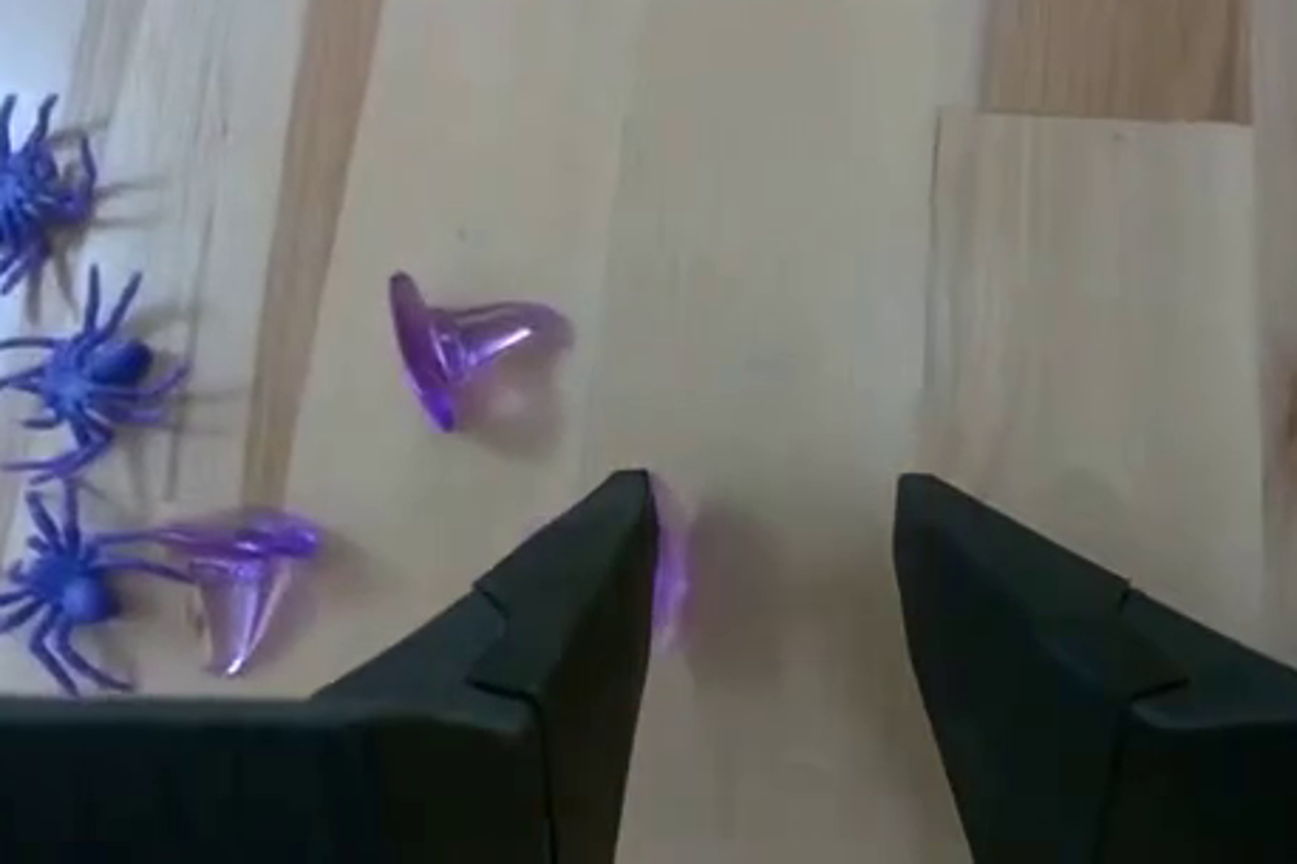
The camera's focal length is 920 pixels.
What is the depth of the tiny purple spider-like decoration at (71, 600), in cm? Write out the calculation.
Physical size ≈ 2.0 cm
Endpoints: (35, 654), (119, 532)
Size in the image = √((119 - 35)² + (654 - 532)²) = 148 px
Depth = focal length · physical size / size in the image = 920 · 2.0 / 148 = 12.4 cm
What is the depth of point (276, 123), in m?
0.148
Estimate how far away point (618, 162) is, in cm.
13.9
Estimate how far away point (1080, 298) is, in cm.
12.5
